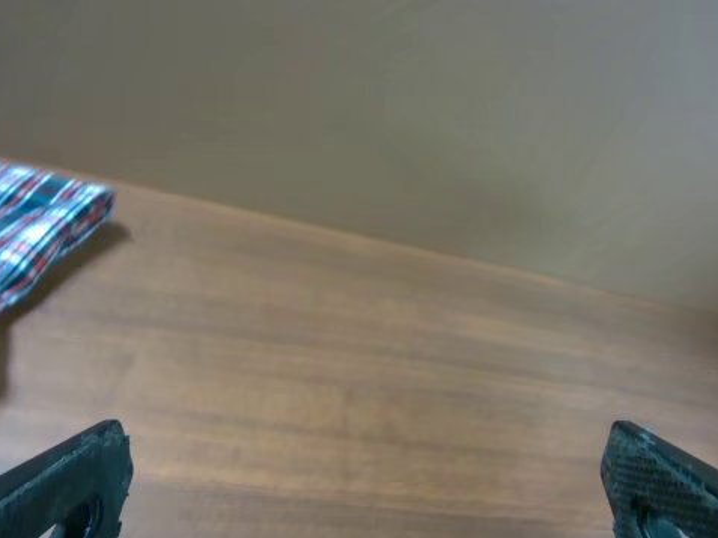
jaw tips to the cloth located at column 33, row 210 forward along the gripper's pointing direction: 12.9 inches
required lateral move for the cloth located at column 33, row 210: left
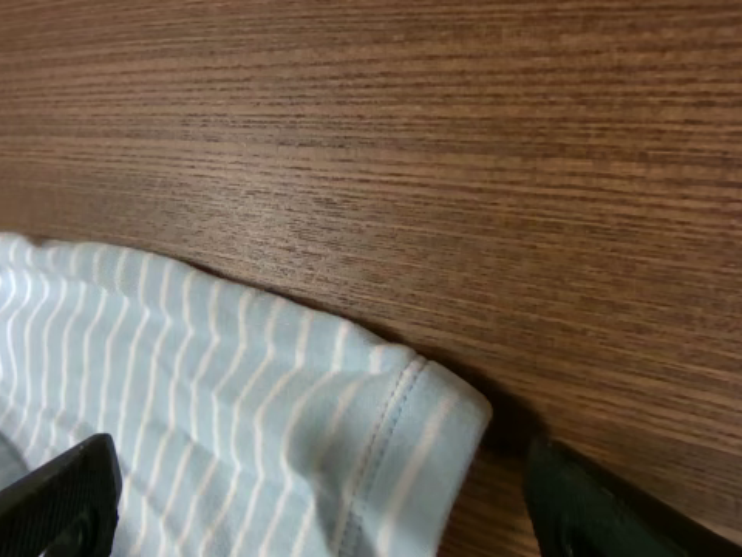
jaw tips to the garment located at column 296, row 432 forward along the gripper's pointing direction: 1.4 inches
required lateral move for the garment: left
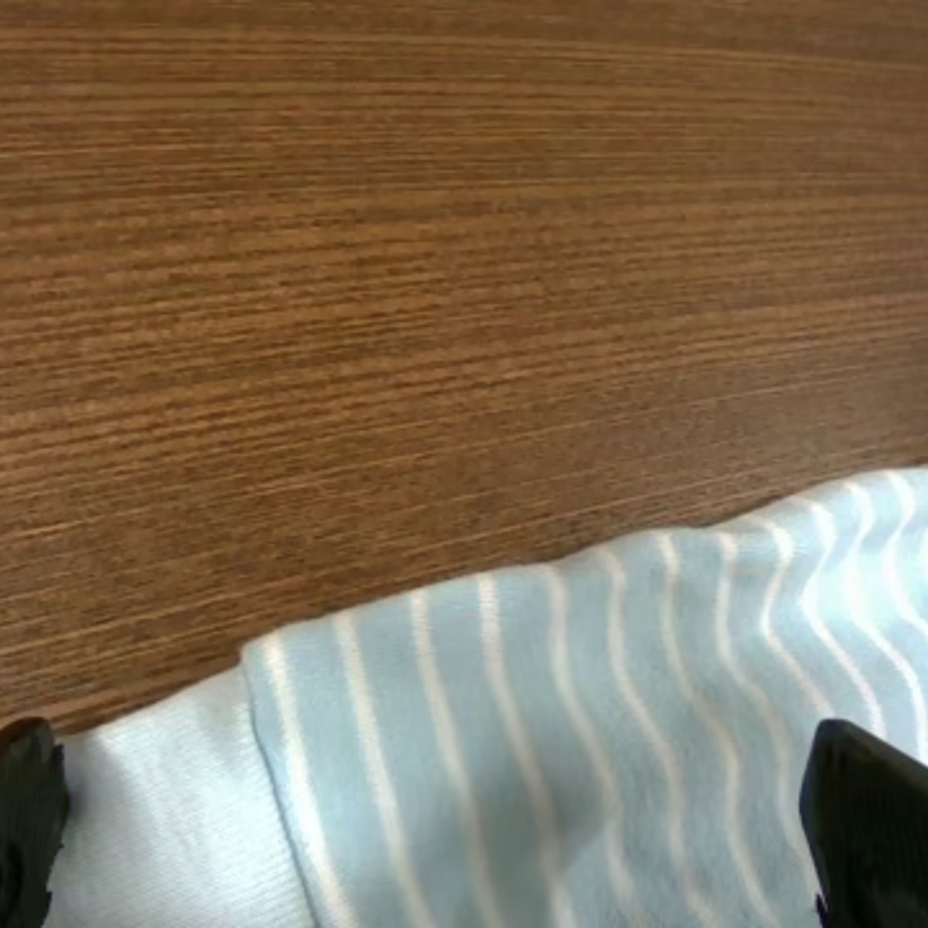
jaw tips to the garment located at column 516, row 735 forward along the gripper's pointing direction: 0.8 inches
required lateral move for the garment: right
